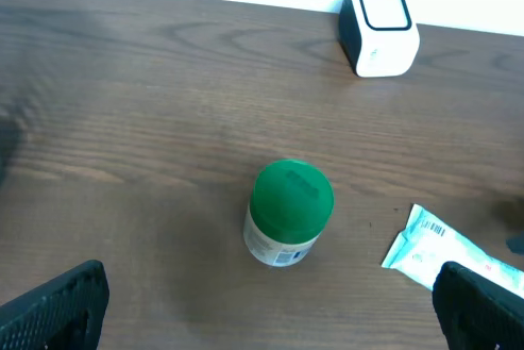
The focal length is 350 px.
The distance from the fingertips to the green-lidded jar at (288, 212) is 170 millimeters.
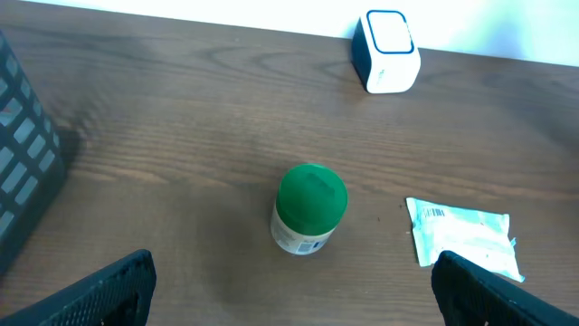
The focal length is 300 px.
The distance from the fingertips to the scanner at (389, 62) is 436 millimeters.
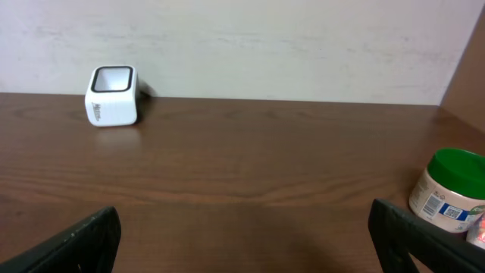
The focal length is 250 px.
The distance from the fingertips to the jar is 287 millimeters.
